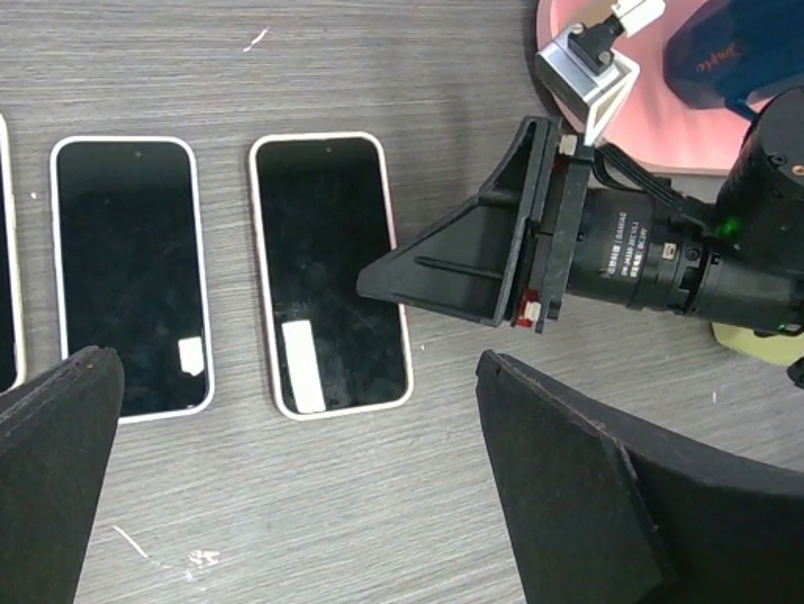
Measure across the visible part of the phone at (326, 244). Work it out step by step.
True size ≈ 16.5 cm
Edge pixels: (315, 135), (345, 414)
Size in pixels = sqrt((345 - 315)^2 + (414 - 135)^2) = 281 px
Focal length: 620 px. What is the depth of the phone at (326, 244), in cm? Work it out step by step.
Distance = focal length * true size / size in pixels = 620 * 16.5 / 281 = 36.4 cm
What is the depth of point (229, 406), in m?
0.34
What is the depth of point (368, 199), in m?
0.37
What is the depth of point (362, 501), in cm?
35.9
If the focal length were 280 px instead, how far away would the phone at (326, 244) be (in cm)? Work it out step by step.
Distance = focal length * true size / size in pixels = 280 * 16.5 / 281 = 16.4 cm
